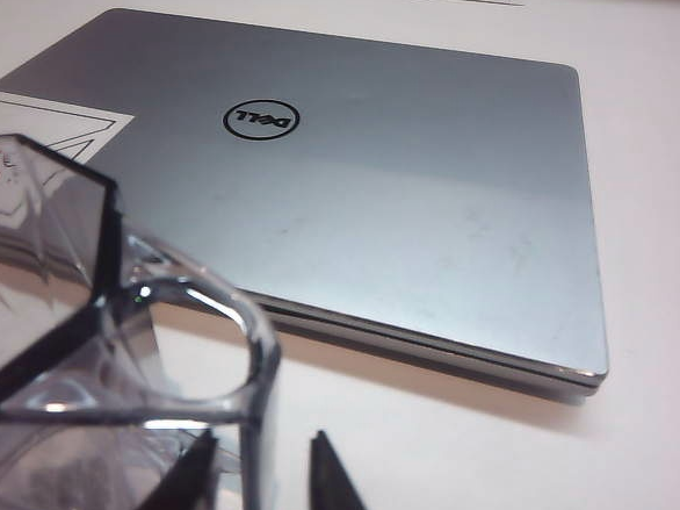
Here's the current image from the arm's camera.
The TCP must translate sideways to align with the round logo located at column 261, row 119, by 2.4 cm left.
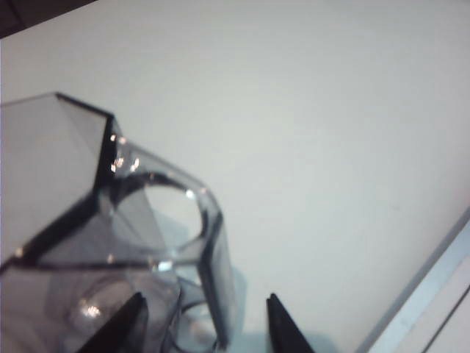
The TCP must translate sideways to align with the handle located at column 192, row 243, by 1.9 cm left.
